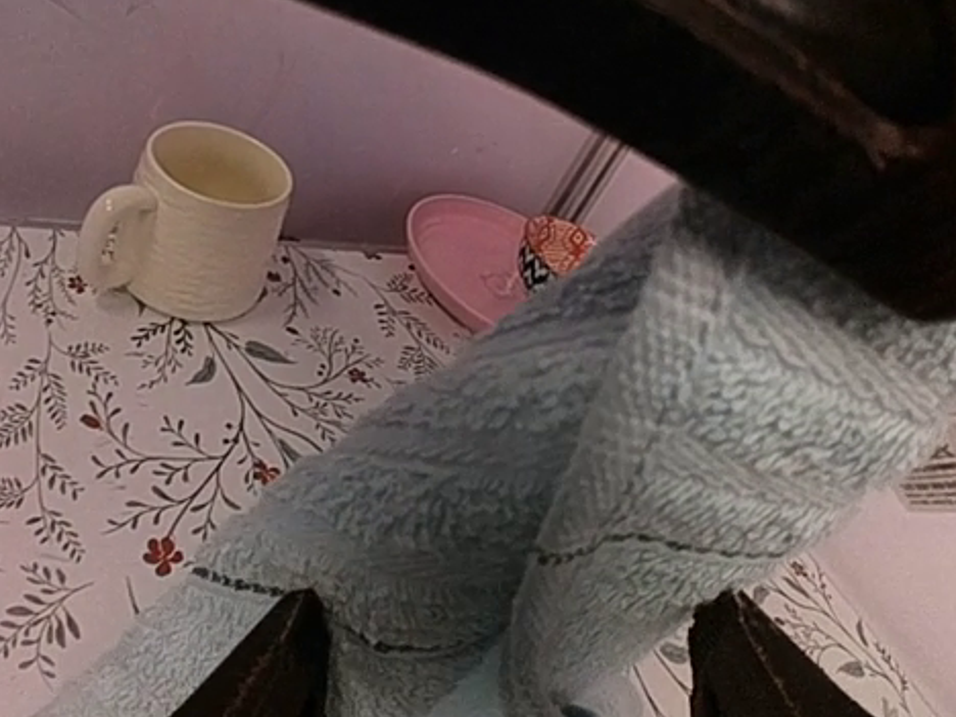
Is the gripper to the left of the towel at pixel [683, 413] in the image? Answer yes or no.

yes

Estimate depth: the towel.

Estimated at 53 millimeters.

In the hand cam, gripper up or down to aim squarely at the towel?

Go up.

